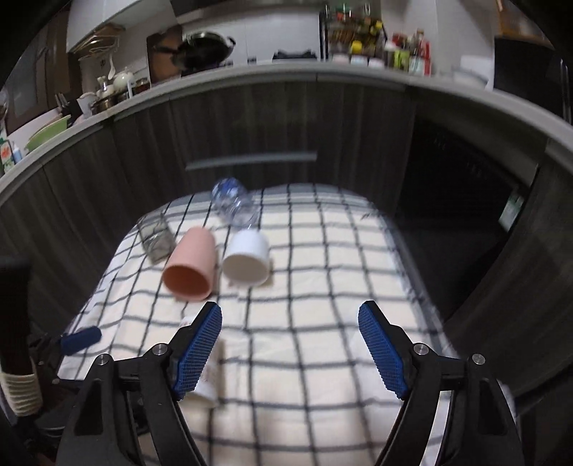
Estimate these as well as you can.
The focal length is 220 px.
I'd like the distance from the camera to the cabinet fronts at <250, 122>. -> It's 75.2 centimetres away.
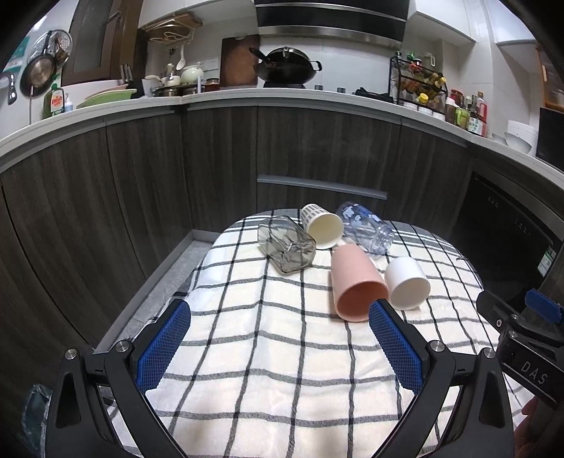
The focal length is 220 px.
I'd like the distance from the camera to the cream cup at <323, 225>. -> It's 38.6 centimetres away.
